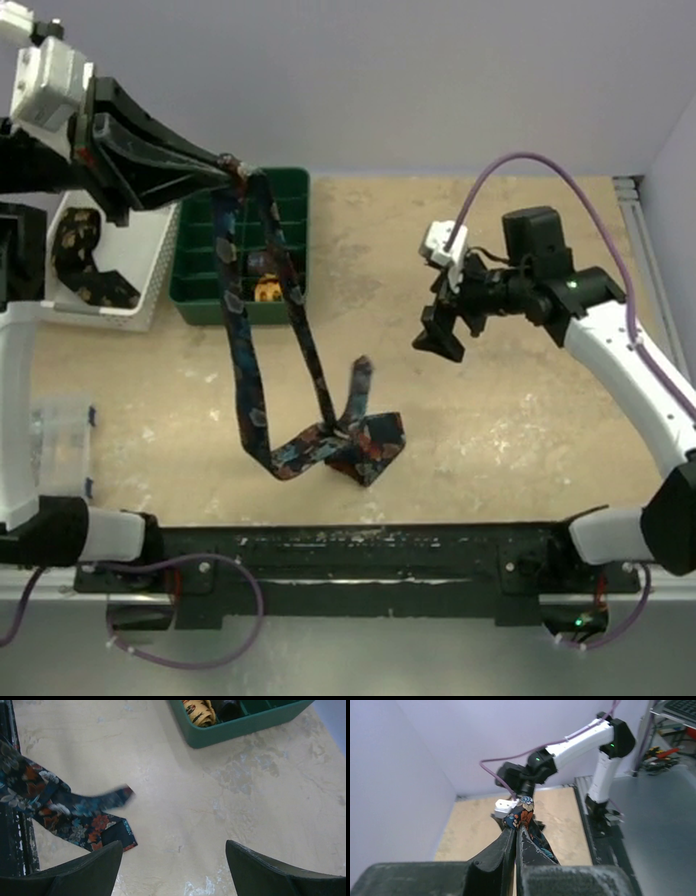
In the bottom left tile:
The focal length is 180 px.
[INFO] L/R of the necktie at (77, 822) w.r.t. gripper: Left.
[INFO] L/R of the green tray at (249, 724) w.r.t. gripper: Right.
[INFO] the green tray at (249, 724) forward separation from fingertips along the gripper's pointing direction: 288 mm.
